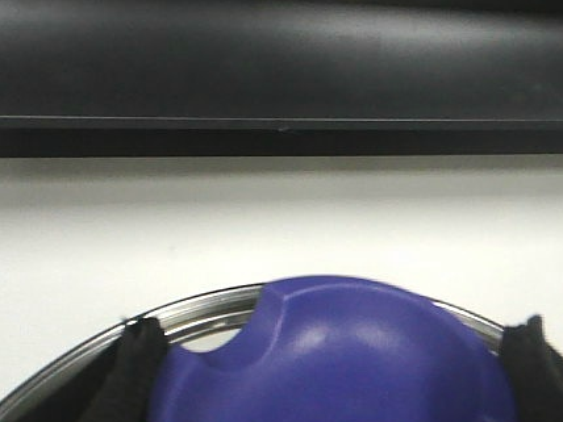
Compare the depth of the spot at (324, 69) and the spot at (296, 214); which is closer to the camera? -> The spot at (324, 69)
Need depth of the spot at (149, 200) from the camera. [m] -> 0.420 m
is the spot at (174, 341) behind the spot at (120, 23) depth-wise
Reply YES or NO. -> NO
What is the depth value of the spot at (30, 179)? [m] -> 0.406 m
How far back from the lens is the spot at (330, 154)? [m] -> 0.366 m
